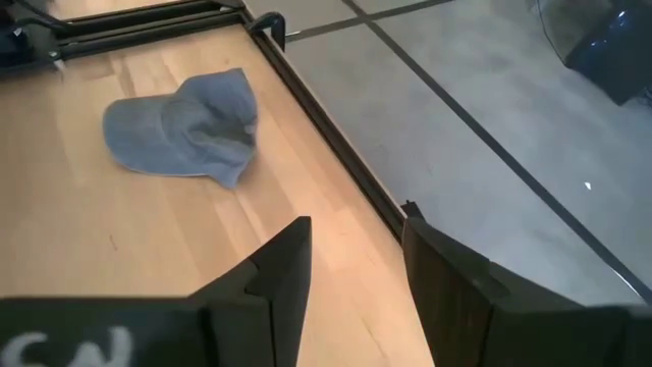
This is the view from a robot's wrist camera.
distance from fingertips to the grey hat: 377 millimeters.
